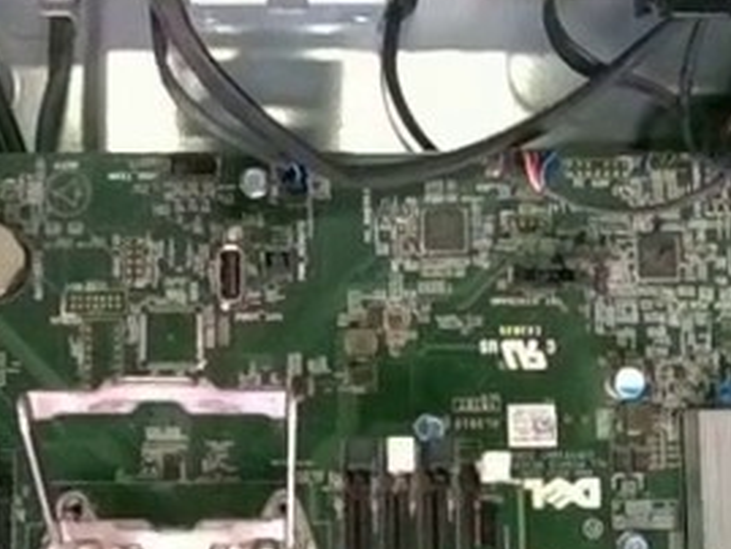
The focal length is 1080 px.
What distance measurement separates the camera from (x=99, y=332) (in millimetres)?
284

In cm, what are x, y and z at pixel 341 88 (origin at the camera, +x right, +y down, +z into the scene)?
(-0.8, -5.3, 31.5)

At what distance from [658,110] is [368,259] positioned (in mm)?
98

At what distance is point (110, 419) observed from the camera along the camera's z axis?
0.281 m

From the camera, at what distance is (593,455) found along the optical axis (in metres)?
0.292

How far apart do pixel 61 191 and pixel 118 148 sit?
0.082 ft

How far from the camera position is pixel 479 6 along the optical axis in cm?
32.2

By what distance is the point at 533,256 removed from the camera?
0.299m

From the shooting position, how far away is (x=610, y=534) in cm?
28.9

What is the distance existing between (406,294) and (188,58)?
9.2cm

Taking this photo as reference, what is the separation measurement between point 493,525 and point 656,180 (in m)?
0.107

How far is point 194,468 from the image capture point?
28.1 cm

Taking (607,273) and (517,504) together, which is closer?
(517,504)

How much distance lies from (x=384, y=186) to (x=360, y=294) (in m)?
0.030

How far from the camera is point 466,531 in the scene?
28.1 cm

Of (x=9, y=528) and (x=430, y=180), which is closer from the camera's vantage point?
(x=9, y=528)

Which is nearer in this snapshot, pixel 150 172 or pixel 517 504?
pixel 517 504

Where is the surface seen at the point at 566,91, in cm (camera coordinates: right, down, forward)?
(5.7, -5.3, 32.0)

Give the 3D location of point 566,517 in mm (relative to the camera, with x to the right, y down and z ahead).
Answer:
(53, 65, 289)

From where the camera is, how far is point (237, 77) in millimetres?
313

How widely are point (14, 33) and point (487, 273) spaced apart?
0.153 metres
